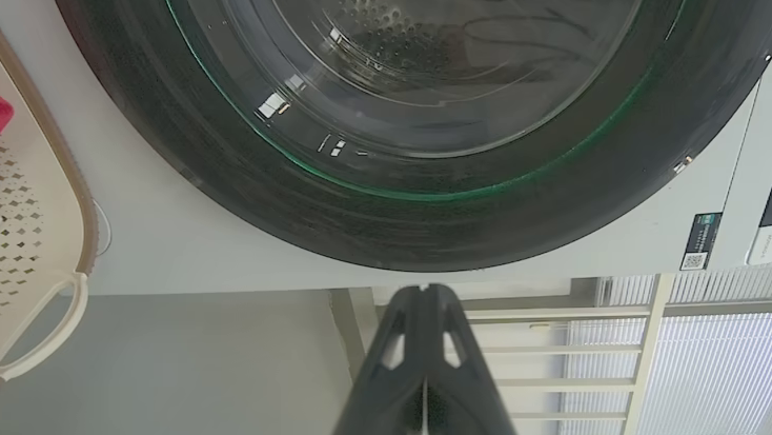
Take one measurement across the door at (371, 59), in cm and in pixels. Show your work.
True span ≈ 47.1 cm
Opposite edges: (86, 59), (771, 59)
Apparent span = 771 − 86 = 685 px
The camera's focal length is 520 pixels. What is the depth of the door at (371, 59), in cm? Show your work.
Depth = focal length × true span / apparent span = 520 × 47.1 / 685 = 35.8 cm
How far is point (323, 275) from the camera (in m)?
0.522
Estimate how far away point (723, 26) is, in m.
0.327
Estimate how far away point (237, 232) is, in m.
0.499
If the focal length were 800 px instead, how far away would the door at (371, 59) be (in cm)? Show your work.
Depth = focal length × true span / apparent span = 800 × 47.1 / 685 = 55.0 cm
